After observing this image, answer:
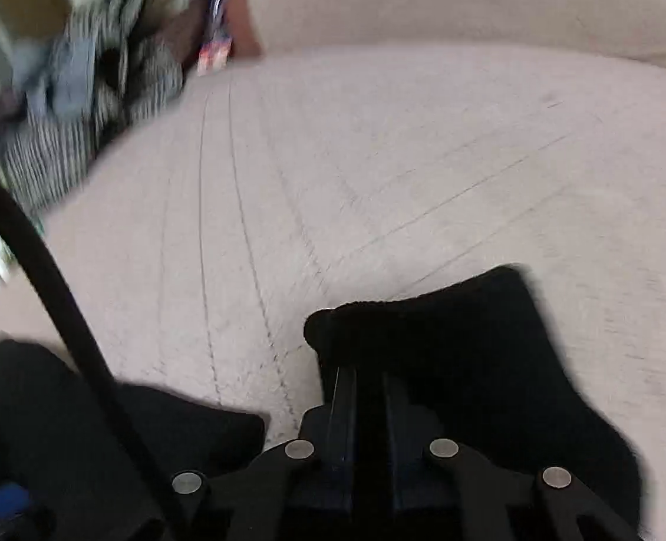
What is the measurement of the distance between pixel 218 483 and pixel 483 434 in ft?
0.280

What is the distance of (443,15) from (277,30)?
0.837 feet

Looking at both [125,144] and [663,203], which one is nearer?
[663,203]

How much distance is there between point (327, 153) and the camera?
0.811ft

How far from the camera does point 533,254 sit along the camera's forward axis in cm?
14.6

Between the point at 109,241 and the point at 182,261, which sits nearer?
the point at 182,261

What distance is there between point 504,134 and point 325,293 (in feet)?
0.507

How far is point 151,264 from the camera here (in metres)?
0.236

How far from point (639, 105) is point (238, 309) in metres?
0.326

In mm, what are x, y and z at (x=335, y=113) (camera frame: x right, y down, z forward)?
(0, -132, 286)

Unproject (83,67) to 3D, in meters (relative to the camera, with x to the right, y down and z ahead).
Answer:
(-0.382, -0.308, 0.390)

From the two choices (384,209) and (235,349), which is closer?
(235,349)

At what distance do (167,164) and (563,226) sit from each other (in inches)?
13.78

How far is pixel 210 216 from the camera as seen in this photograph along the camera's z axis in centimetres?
24.5

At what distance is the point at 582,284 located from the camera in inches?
5.04

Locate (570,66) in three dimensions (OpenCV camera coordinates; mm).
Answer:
(223, -201, 253)

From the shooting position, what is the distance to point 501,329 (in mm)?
124

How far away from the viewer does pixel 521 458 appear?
9.5 cm

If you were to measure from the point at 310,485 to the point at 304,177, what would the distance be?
0.201 metres

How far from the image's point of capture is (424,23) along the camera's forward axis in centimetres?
36.4

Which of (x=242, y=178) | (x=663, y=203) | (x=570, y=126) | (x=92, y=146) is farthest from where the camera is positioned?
(x=92, y=146)

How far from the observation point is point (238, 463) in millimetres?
126

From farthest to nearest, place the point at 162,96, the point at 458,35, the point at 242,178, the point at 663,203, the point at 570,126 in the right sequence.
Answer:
the point at 162,96, the point at 458,35, the point at 242,178, the point at 570,126, the point at 663,203
